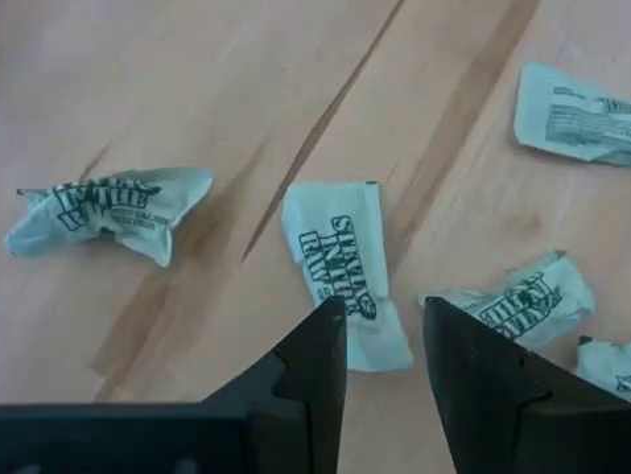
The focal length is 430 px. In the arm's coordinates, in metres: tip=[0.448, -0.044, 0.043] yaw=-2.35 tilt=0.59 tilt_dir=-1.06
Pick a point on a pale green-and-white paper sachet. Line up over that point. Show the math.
Pale green-and-white paper sachet: pixel (332, 210)
Where the gripper would land: (373, 317)
Error right in the picture: about -0.013 m
Error up in the picture: about 0.033 m
Picture right, in the arm's axes = (cos(yaw), sin(yaw)) = (cos(-2.35), sin(-2.35)) = (-0.703, -0.711)
Picture up, in the arm's axes = (-sin(yaw), cos(yaw)) = (0.711, -0.703)
Move = error right * picture right + error up * picture up = -0.013 * (-0.703, -0.711) + 0.033 * (0.711, -0.703) = (0.033, -0.014) m
Target = tip + move = (0.448, -0.044) + (0.033, -0.014) = (0.481, -0.058) m
Length of the move = sqrt(0.033^2 + (-0.014)^2) = 0.036 m
Lined up before moving (within 0.02 m)? 0.036 >= 0.02, so no
